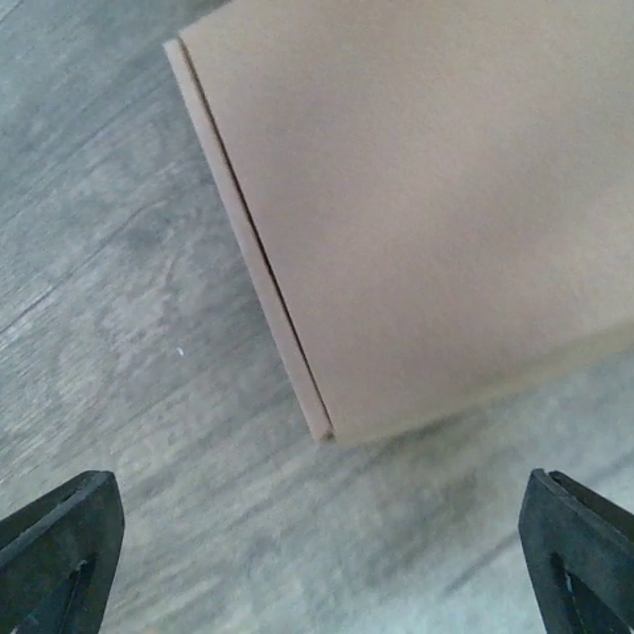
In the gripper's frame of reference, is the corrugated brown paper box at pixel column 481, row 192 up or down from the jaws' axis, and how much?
Go 4.6 centimetres up.

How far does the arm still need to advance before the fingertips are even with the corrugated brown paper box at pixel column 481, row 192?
Approximately 5.5 centimetres.

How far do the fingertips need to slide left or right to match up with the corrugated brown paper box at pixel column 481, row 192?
From here, 3.9 centimetres right.

